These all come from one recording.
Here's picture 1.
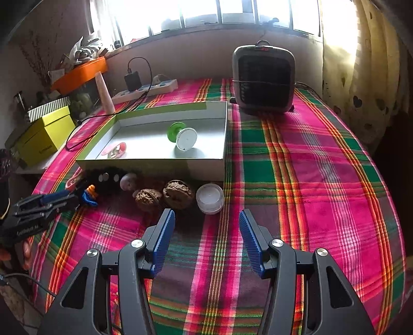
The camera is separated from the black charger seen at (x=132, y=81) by forty-four centimetres.
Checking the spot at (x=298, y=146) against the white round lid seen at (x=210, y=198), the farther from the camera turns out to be the spot at (x=298, y=146).
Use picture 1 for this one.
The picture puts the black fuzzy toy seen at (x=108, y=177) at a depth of eighteen centimetres.
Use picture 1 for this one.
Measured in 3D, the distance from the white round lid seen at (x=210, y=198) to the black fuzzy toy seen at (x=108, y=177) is thirteen centimetres.
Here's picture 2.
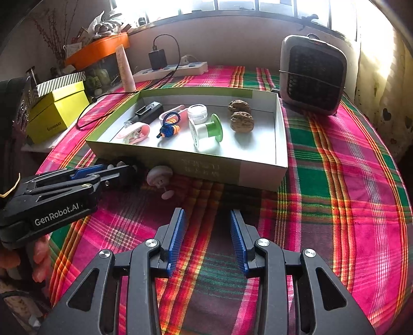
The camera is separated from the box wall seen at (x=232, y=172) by thirteen centimetres.
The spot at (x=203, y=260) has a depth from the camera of eleven centimetres.
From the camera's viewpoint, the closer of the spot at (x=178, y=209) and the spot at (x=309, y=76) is the spot at (x=178, y=209).
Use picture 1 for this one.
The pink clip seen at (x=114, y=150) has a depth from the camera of twenty-three centimetres.
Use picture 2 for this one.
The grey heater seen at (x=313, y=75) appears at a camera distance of seventeen centimetres.
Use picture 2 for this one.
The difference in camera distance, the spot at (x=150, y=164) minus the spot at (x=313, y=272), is eleven centimetres.
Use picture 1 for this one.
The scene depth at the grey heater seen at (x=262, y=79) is twenty-three centimetres.
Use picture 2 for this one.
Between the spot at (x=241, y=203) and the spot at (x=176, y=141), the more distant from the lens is the spot at (x=176, y=141).
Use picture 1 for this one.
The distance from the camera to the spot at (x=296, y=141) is twenty-two centimetres.
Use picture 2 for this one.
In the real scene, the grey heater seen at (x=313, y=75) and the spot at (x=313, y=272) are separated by twenty-six centimetres, point to point.
